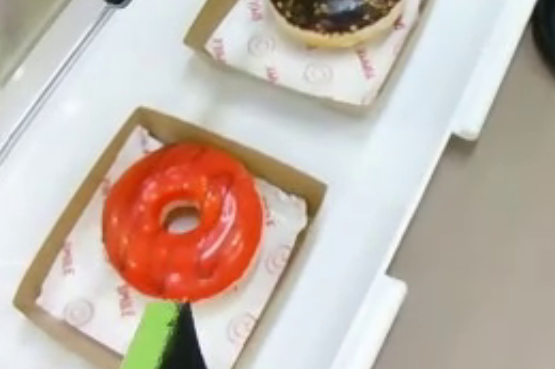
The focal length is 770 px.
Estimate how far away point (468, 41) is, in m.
0.51
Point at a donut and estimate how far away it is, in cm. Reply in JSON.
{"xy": [171, 265], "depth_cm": 39.8}
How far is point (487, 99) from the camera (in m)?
0.47
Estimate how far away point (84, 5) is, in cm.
30.0
